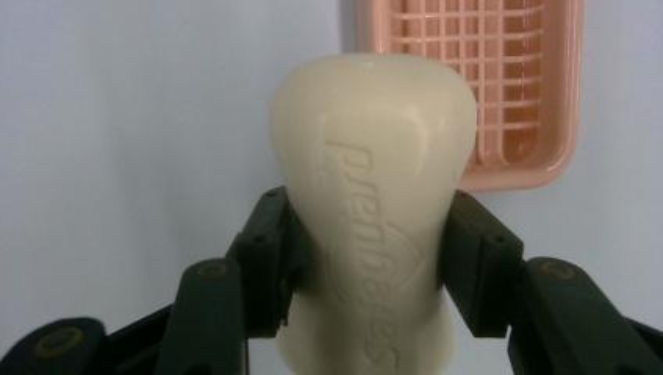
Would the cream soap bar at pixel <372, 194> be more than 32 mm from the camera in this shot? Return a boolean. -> true
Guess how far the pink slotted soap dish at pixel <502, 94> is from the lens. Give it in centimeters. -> The pink slotted soap dish at pixel <502, 94> sits about 16.6 cm away.
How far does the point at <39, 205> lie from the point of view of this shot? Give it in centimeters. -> About 15.9 cm.
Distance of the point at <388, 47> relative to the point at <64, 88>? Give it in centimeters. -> I get 14.5 cm.
